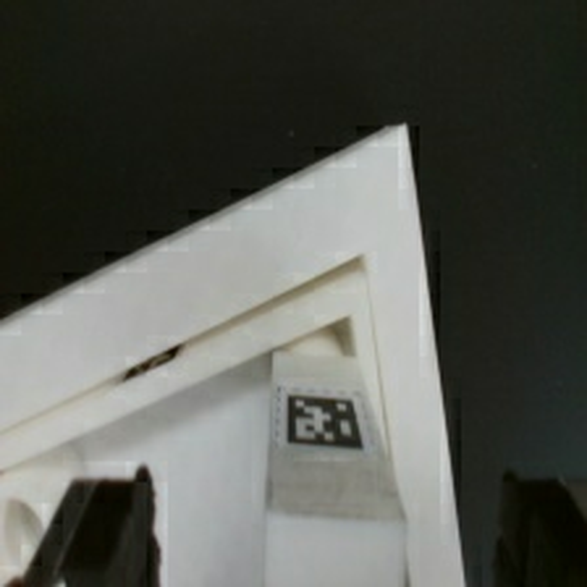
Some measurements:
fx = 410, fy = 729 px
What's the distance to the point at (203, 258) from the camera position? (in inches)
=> about 6in
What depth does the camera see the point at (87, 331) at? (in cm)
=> about 15cm
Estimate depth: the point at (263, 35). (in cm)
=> about 16cm
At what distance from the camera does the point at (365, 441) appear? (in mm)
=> about 108mm
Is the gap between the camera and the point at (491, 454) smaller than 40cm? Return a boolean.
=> true
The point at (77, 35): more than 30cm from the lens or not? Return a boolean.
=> false
